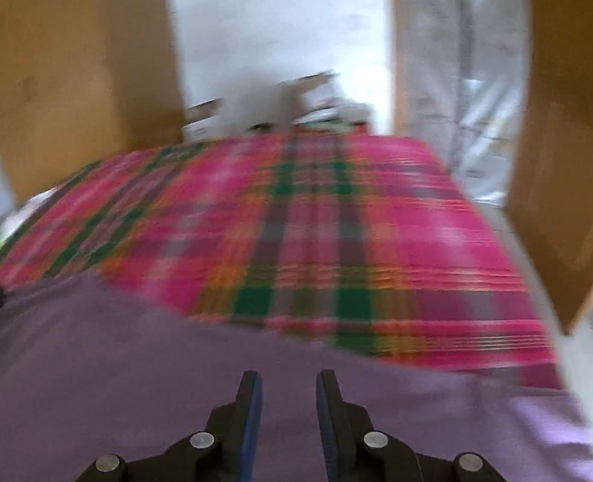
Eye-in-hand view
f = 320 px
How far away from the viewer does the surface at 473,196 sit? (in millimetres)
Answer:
1789 mm.
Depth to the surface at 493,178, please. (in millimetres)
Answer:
1691 mm.
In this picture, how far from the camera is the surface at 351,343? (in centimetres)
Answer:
19.9 cm.
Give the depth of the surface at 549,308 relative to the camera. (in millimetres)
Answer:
1054 mm.
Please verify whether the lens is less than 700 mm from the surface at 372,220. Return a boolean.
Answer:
True
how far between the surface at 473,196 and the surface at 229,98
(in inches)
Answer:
60.7 in.
